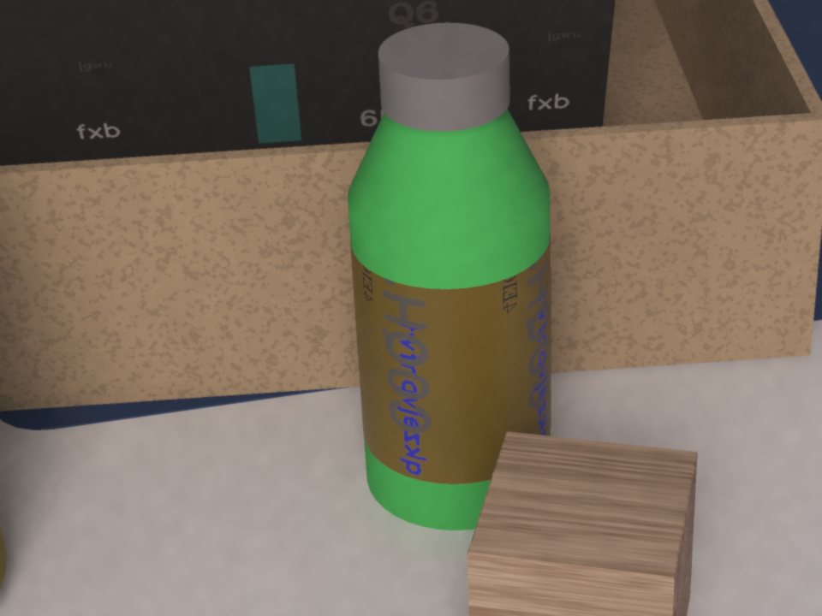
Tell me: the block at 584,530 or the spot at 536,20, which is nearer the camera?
the block at 584,530
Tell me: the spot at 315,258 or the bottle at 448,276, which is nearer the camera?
the bottle at 448,276
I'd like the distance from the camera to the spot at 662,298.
52.7 centimeters
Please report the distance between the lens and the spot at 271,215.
50.5 centimeters
